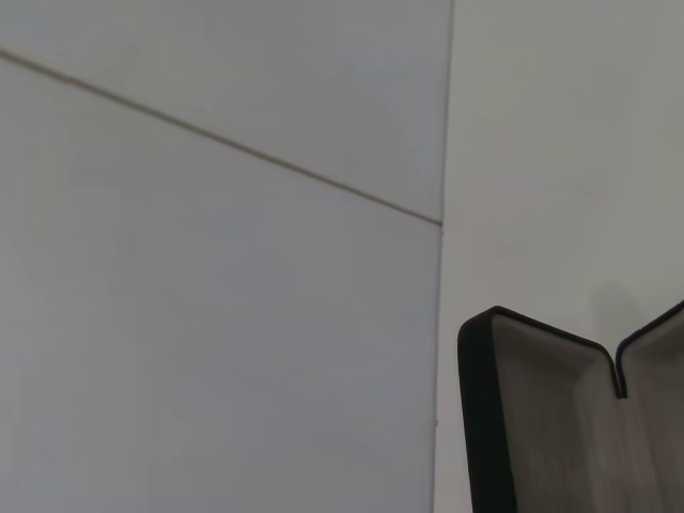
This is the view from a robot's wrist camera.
Input: How long would a straight line from the point at (279, 301) to the point at (143, 207) be (centimeters)? Roughly is fine.
Output: Approx. 9 cm
Input: Say the depth of the point at (143, 207). I need it in centimeters. Roughly is fine.
Output: Approx. 36 cm
Input: Where along the depth axis is the point at (190, 220), counting from the camera (centimeters)? Roughly is fine.
Output: Approx. 37 cm
